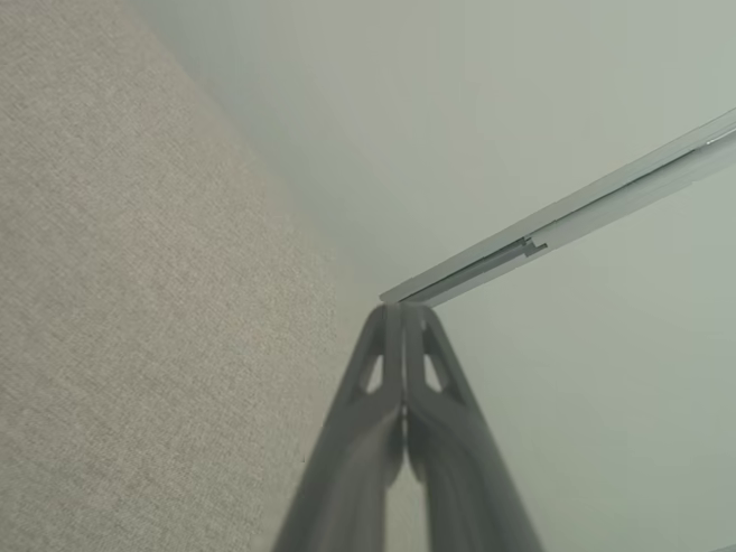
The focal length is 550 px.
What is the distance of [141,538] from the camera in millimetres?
197

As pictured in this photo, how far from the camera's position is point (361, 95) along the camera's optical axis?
689mm

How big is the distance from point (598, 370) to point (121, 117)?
0.84 m

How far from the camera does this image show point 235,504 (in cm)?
23.7

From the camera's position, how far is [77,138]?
0.881 ft

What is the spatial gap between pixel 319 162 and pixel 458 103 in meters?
0.20

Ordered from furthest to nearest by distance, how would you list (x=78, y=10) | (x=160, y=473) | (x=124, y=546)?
(x=78, y=10), (x=160, y=473), (x=124, y=546)

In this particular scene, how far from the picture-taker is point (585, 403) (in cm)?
95.9

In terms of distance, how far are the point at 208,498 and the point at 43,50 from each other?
0.760ft

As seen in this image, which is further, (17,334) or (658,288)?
(658,288)

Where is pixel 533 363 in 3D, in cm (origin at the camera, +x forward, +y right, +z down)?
(91.8, 28.5, 15.0)

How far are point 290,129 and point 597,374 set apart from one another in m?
0.65

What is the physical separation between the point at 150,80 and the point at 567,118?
0.52m

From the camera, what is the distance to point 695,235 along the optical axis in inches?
30.20

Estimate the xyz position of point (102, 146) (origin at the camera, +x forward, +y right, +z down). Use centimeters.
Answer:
(28.2, -13.1, -6.4)

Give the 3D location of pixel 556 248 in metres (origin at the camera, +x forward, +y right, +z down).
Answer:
(0.797, 0.281, -0.041)

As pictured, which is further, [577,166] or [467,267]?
[467,267]

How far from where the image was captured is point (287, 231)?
402mm

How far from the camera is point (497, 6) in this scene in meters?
0.62

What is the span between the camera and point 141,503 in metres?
0.20

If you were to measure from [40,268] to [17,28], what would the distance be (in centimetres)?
14.0

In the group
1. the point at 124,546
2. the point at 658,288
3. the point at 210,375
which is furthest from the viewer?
the point at 658,288
